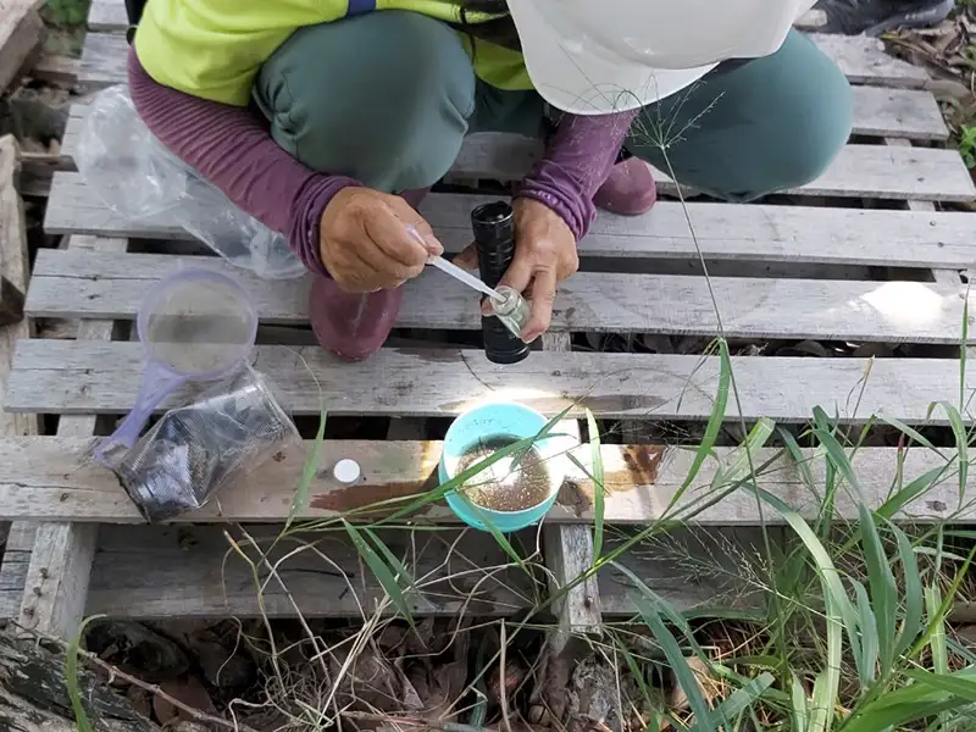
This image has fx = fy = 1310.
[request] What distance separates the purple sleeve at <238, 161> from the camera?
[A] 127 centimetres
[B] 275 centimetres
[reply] [A]
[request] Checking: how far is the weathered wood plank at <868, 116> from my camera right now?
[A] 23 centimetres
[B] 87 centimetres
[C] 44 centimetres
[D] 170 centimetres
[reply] [D]
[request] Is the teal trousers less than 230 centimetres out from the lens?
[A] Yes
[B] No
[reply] [A]
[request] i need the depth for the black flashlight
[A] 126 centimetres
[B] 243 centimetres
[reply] [A]
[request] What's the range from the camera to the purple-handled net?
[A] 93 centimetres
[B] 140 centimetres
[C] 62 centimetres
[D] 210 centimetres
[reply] [B]
